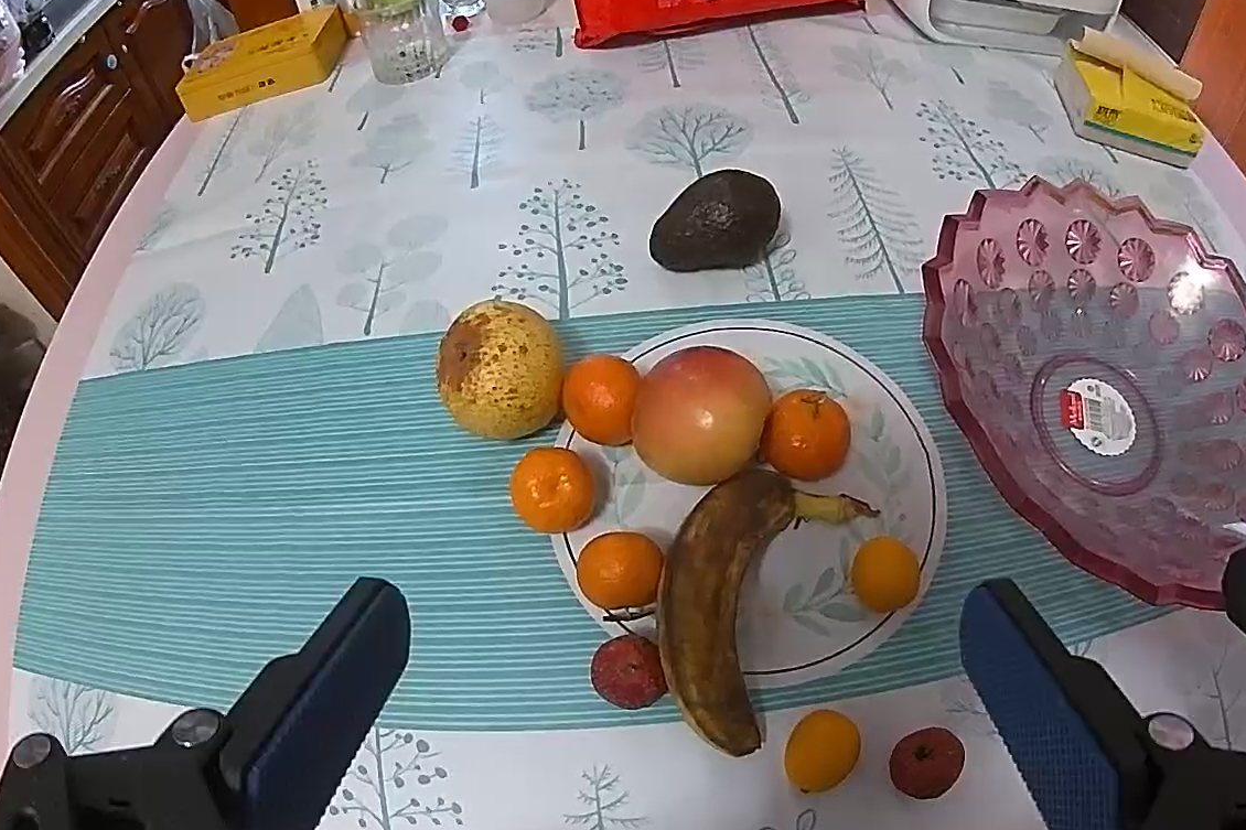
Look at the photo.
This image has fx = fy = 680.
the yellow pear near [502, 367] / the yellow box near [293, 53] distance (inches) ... 19.6
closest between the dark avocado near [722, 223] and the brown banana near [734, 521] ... brown banana
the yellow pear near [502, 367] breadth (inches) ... 2.5
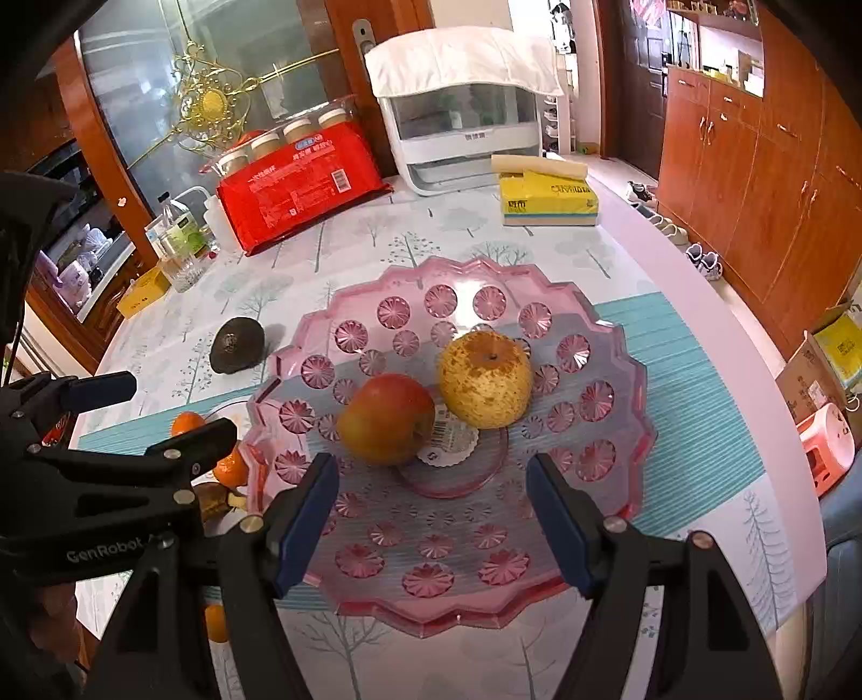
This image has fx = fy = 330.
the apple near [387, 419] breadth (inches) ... 2.3
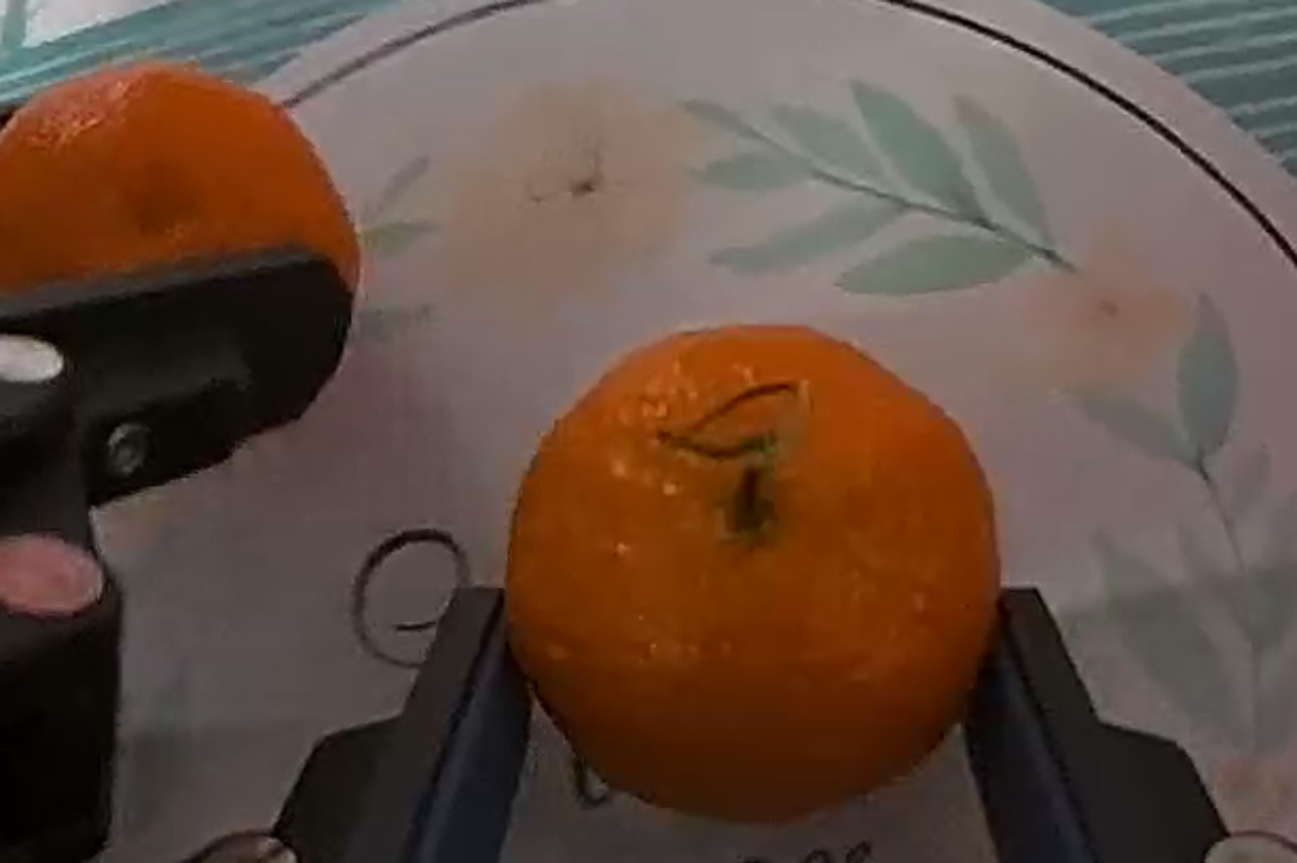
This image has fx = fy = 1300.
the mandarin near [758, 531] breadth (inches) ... 1.6
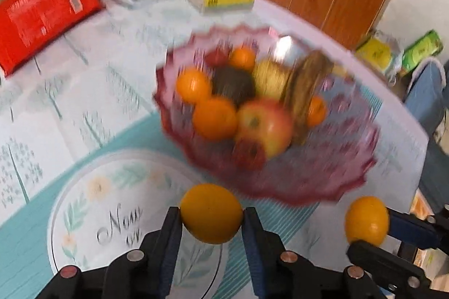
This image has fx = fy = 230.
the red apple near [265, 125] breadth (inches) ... 2.3
